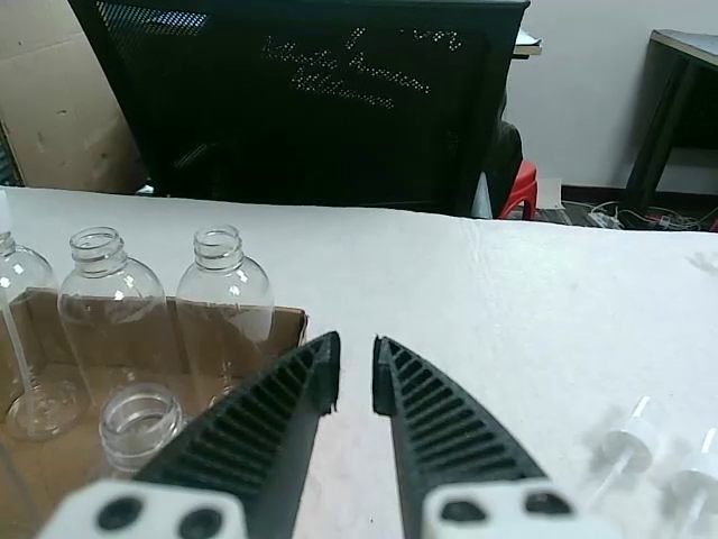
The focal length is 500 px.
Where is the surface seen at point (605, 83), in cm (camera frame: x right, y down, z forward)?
(102.0, -81.1, 221.2)

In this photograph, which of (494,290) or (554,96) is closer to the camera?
(494,290)

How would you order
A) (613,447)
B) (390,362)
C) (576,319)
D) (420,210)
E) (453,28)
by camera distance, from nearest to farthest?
(390,362), (613,447), (576,319), (453,28), (420,210)

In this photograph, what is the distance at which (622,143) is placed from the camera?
237.2 centimetres

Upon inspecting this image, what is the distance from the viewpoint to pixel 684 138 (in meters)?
2.21

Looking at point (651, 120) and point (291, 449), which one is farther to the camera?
point (651, 120)

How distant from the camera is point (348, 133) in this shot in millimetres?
612

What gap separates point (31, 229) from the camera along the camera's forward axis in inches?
16.65

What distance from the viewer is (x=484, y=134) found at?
1.946ft

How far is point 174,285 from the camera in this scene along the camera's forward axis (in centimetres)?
37.2

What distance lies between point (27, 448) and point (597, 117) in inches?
98.49

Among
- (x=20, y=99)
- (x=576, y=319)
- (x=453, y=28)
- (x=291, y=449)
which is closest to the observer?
(x=291, y=449)

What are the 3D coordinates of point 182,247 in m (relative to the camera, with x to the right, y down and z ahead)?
(-0.154, -0.018, 0.413)

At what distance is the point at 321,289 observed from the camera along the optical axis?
377mm

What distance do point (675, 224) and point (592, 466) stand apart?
8.072ft

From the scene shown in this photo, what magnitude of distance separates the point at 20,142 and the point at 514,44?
1.10 meters

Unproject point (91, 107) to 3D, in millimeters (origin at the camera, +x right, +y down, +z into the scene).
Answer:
(-746, -435, 1356)

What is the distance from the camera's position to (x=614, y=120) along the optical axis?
7.572 ft

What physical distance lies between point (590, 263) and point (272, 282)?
266mm

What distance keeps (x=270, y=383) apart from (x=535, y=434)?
212 millimetres

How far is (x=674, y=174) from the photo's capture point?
2335 millimetres

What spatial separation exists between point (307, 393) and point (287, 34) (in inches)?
19.33
